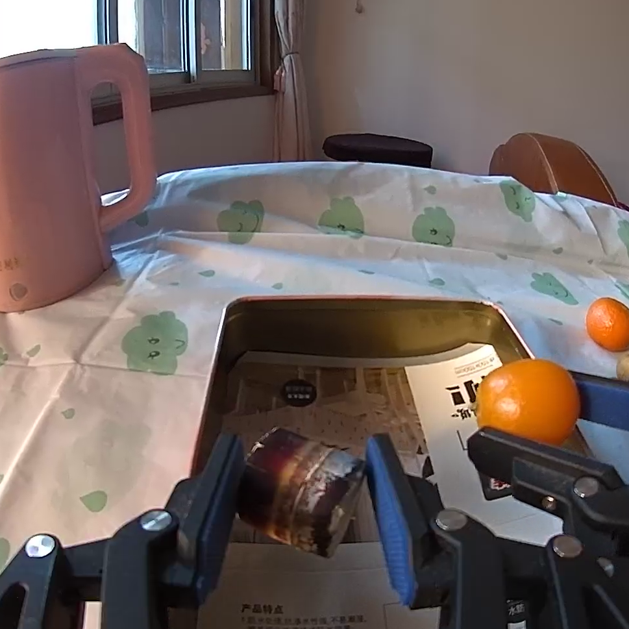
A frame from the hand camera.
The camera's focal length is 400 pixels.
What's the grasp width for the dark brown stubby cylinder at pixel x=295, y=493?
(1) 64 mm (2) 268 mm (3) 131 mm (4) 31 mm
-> (4) 31 mm
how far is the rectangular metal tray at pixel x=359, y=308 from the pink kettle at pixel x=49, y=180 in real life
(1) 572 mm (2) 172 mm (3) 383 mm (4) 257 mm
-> (4) 257 mm
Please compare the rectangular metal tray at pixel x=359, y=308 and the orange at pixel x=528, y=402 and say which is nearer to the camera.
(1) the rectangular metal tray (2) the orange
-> (2) the orange
